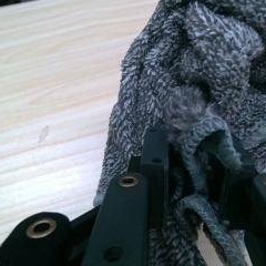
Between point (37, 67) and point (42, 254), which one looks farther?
point (37, 67)

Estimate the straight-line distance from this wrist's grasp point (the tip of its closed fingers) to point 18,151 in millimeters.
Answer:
150

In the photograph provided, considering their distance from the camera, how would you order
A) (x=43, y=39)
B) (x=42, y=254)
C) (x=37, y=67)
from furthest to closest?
1. (x=43, y=39)
2. (x=37, y=67)
3. (x=42, y=254)

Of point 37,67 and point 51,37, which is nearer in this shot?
point 37,67

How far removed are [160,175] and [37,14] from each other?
1.038ft

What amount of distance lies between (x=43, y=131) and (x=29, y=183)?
0.05 m

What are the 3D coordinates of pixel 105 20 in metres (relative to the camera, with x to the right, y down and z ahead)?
(-0.032, -0.136, 0.297)

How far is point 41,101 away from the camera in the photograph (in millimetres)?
234

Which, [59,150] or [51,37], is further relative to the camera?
[51,37]

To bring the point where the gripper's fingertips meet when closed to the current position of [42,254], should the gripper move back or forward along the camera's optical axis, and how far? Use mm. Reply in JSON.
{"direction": "back", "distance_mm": 57}

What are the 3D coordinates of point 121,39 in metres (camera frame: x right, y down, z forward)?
(-0.012, -0.105, 0.273)

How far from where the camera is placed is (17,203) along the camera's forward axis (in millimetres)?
182

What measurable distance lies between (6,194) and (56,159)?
4.1 cm

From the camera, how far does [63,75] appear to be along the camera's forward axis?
0.25 metres

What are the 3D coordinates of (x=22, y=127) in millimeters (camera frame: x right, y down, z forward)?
(-93, -5, 220)

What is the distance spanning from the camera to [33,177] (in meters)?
0.19

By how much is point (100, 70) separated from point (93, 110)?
0.167ft

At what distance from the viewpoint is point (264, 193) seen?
6.1 cm

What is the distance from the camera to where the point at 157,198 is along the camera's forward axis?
76 mm

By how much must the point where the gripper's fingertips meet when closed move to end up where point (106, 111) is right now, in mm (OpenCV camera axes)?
(-48, -27, 107)

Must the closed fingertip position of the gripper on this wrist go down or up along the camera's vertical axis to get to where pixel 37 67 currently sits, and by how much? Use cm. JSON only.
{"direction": "up", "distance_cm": 7.5}

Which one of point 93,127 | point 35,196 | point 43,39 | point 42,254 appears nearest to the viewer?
point 42,254

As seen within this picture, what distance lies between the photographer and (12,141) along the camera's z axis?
0.697ft

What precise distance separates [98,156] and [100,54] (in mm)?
123

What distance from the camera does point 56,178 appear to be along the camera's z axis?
0.19 metres

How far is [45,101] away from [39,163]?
0.06m

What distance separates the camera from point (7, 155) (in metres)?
0.20
